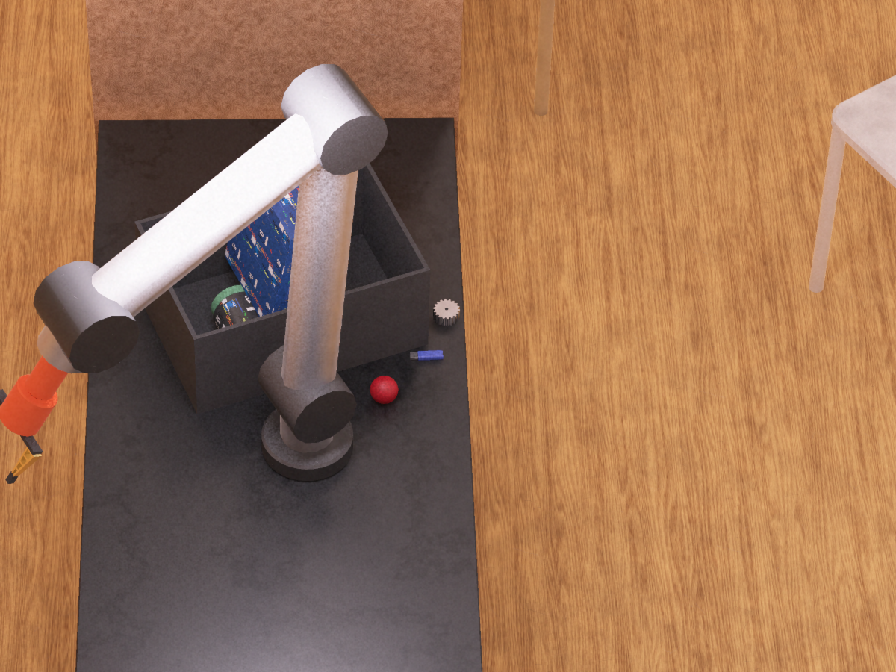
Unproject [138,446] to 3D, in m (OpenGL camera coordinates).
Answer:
(-0.465, -0.167, -5.345)

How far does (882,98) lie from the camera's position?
6.436 metres

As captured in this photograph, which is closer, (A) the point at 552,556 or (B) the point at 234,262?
(B) the point at 234,262

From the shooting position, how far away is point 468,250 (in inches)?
267.35

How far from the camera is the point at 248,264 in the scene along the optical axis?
5.431m

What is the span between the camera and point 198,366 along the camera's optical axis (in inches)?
209.16

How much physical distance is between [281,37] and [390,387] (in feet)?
2.231

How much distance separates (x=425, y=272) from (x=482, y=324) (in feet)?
4.269

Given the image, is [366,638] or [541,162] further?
[541,162]

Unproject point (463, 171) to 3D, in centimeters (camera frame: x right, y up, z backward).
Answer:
(3.0, 32.1, -693.0)

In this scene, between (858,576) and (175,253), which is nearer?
(175,253)

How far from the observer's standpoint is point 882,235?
6.843m

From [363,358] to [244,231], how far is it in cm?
26.5

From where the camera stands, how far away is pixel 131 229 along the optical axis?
5.642 meters

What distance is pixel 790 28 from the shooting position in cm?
722.3

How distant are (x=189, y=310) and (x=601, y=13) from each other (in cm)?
195.5

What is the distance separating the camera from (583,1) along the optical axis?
7.260 m
